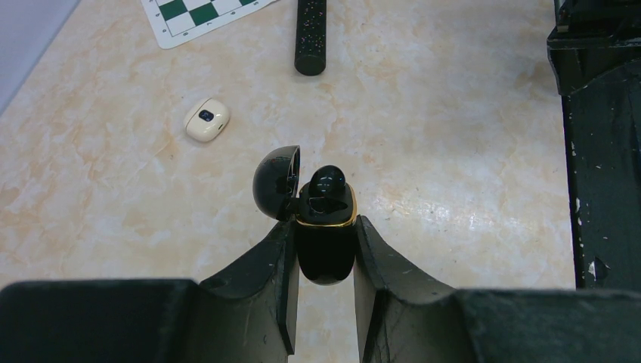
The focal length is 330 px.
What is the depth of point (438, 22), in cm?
43.7
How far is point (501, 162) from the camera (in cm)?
35.0
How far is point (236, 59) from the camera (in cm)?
44.0
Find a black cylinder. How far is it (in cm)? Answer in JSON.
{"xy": [317, 20], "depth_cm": 41.4}
